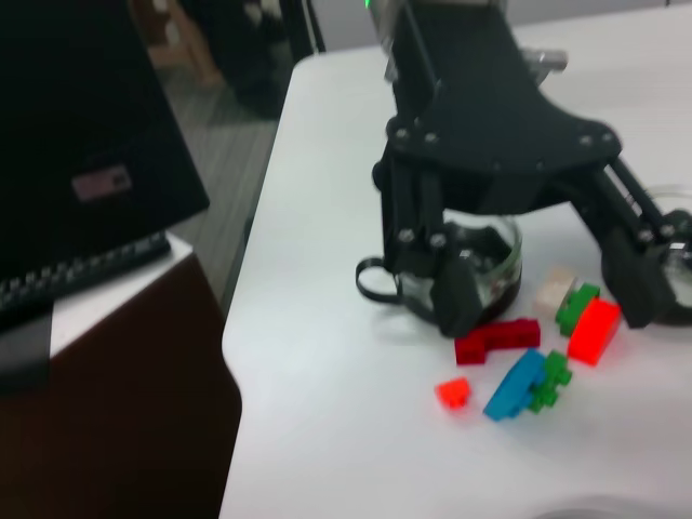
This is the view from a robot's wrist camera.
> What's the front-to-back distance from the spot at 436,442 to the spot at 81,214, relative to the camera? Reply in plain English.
Relative to the camera, the spot at 81,214 is deeper than the spot at 436,442 by 30.5 cm.
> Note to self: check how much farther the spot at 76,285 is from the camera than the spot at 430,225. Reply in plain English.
The spot at 76,285 is farther from the camera than the spot at 430,225 by 52.4 cm.
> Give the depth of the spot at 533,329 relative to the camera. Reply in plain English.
From the viewpoint of this photo, the spot at 533,329 is 35.8 cm away.
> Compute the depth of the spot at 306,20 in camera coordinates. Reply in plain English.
The z-distance from the camera to the spot at 306,20 is 103.2 cm.
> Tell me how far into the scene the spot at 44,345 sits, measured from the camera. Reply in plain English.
Judging by eye, the spot at 44,345 is 70.6 cm from the camera.
